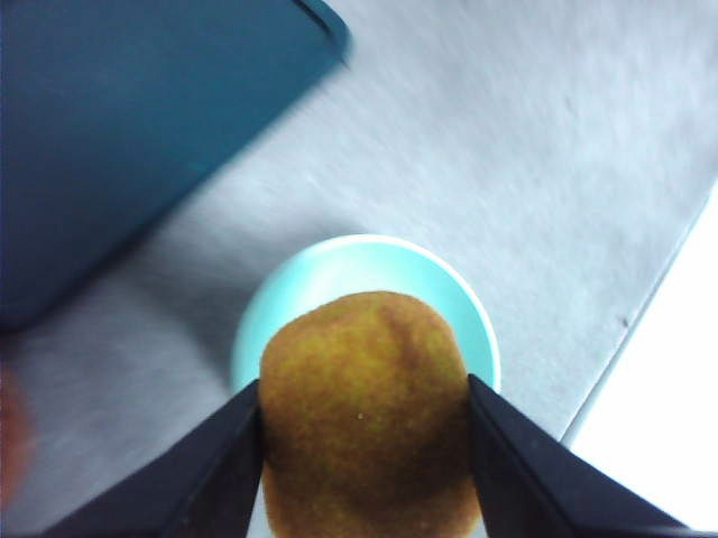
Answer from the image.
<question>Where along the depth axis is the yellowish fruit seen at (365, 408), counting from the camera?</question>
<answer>4.0 inches</answer>
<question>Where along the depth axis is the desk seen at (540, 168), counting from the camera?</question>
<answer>13.7 inches</answer>
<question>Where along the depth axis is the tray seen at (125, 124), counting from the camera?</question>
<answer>11.0 inches</answer>
